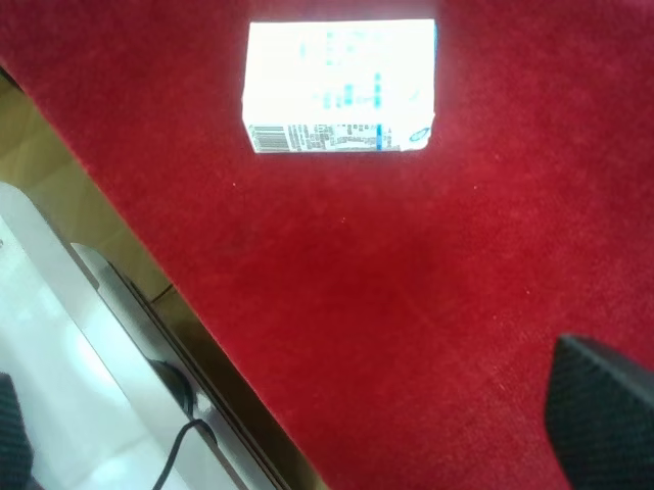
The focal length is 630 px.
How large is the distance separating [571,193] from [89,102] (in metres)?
0.30

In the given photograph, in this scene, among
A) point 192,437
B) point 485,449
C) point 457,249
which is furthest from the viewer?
point 192,437

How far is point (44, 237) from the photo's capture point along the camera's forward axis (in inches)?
21.46

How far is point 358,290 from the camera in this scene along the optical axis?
34.7cm

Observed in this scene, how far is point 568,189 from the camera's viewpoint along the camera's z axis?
357mm

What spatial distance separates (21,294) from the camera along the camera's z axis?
1.742 feet

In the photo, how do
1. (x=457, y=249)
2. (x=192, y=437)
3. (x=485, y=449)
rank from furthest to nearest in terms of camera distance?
(x=192, y=437) > (x=457, y=249) > (x=485, y=449)

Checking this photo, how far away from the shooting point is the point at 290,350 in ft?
1.11

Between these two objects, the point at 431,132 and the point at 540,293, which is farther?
the point at 431,132

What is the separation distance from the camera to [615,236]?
1.135ft

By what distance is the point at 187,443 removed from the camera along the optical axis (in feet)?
1.59

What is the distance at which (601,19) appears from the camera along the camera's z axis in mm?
393

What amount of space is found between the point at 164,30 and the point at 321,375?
0.808ft

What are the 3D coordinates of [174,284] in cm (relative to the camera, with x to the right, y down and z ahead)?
(-9.0, 1.5, 35.6)

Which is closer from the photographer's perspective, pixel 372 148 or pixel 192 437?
pixel 372 148

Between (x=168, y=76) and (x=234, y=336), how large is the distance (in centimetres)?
17.5

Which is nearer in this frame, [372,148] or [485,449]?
[485,449]

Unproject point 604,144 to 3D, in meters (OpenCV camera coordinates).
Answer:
(0.157, -0.066, 0.365)

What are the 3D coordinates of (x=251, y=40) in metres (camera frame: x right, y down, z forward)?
(-0.046, -0.125, 0.362)

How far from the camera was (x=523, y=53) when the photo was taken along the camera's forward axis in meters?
0.39

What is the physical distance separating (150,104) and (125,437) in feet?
0.86

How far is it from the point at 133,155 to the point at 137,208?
0.116 feet

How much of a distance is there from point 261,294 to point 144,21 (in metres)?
0.20
